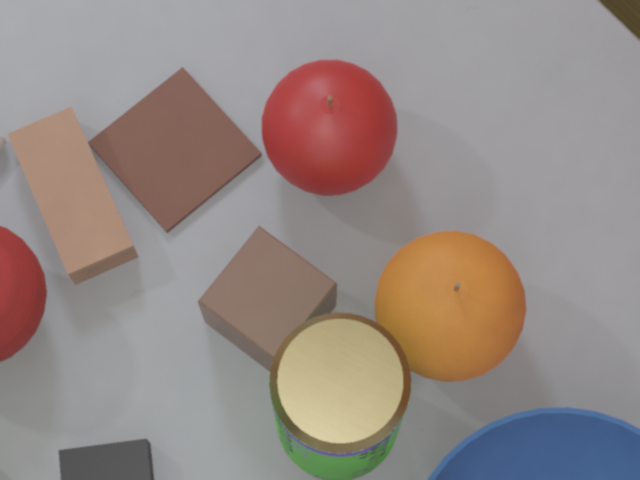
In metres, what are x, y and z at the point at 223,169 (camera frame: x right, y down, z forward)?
(-0.055, -0.040, 0.812)

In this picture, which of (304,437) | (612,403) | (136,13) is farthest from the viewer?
(136,13)

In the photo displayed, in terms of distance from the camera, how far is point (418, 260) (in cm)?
73.2

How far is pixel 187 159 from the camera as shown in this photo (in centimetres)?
81.3

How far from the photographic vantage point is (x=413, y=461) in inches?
30.35

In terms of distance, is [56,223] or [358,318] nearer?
[358,318]

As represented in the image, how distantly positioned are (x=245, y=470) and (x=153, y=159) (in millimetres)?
183

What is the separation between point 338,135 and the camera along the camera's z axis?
29.60 inches

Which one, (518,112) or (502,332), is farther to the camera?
(518,112)

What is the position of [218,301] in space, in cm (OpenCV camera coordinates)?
(-5.3, 3.2, 74.2)

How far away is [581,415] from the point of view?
733 millimetres

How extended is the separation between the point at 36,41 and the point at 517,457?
36.5cm

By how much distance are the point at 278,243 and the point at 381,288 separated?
59 mm

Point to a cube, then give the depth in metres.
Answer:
(265, 296), 0.743 metres

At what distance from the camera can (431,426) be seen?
776 mm

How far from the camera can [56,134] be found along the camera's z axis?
797 mm

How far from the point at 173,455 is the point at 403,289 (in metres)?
0.158

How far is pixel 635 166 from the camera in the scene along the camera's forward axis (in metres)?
0.817

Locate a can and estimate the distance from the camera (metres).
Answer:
[339, 395], 0.658 metres
